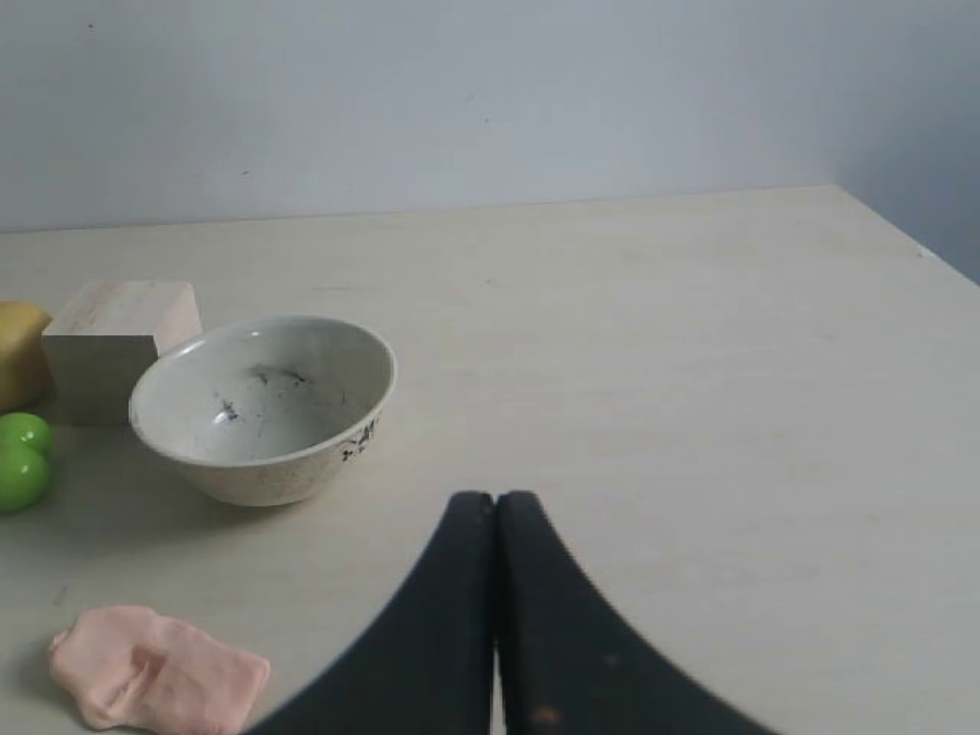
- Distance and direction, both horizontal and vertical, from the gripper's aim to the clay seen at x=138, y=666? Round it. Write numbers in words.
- Thirteen centimetres left, then fourteen centimetres down.
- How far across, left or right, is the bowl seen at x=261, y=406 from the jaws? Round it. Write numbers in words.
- Twelve centimetres left.
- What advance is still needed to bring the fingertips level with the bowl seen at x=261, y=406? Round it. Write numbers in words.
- Twenty-eight centimetres.
